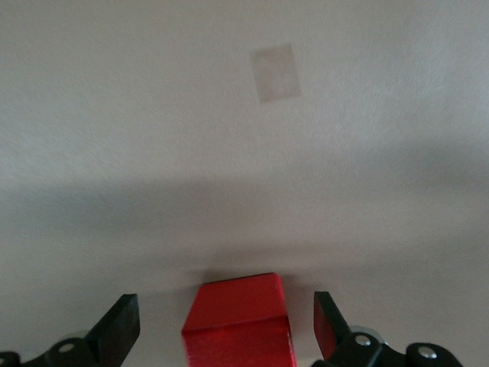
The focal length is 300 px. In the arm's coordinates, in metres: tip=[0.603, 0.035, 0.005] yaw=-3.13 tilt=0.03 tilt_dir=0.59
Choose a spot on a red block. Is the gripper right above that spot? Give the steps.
Red block: at (238, 321)
Spot straight below the gripper: (228, 298)
Error right in the picture ≈ 0.007 m
Error up in the picture ≈ 0.005 m (measured in the arm's xy plane; from this camera angle, the point appears below the landing spot)
Picture right, in the arm's axes = (cos(yaw), sin(yaw)) = (cos(-3.13), sin(-3.13)) = (-1.000, -0.012)
Picture up, in the arm's axes = (-sin(yaw), cos(yaw)) = (0.012, -1.000)
Move = error right × picture right + error up × picture up = 0.007 × (-1.000, -0.012) + 0.005 × (0.012, -1.000) = (-0.007, -0.005) m
Goal = tip + move = (0.603, 0.035) + (-0.007, -0.005) = (0.596, 0.030) m
Length of the move = √((-0.007)² + (-0.005)²) = 0.009 m
Lined up (within 0.02 m)? 0.009 < 0.02, so yes
